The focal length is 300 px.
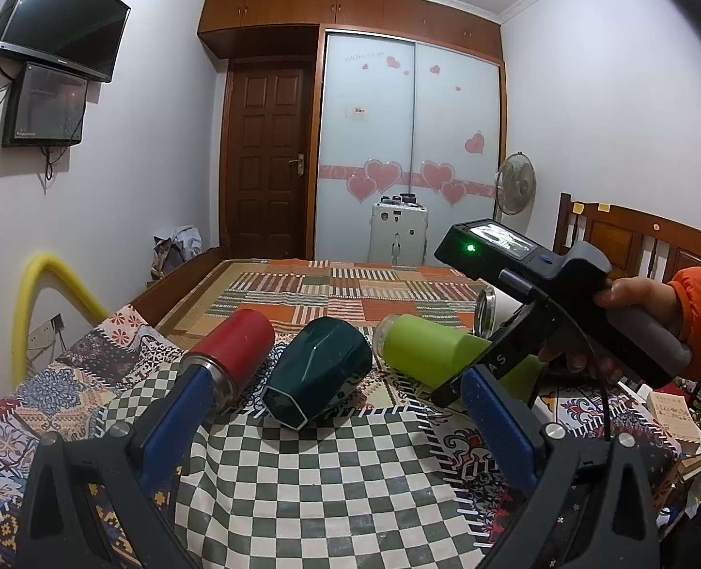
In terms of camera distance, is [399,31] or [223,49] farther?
[223,49]

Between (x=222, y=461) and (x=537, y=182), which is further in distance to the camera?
(x=537, y=182)

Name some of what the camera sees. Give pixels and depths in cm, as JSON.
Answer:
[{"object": "checked cloth", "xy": [318, 493], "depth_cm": 16.2}]

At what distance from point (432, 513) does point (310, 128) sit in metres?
2.272

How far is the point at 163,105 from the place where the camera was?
141.3 cm

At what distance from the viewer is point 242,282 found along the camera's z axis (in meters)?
1.083

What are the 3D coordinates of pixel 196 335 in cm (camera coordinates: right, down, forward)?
(-39.6, 13.3, 68.8)

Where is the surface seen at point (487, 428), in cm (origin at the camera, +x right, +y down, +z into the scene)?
(4.8, 5.0, 8.8)

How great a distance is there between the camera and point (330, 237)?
7.320 feet

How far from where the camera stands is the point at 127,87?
3.182 ft

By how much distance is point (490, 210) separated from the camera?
2237 millimetres

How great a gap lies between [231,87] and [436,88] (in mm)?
1883

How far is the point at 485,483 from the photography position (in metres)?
0.164

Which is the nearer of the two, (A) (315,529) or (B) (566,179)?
(A) (315,529)

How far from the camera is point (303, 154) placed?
2.538 m

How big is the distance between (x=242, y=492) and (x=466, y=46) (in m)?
2.838

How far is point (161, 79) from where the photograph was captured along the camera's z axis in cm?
126.9

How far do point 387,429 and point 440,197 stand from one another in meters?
2.213
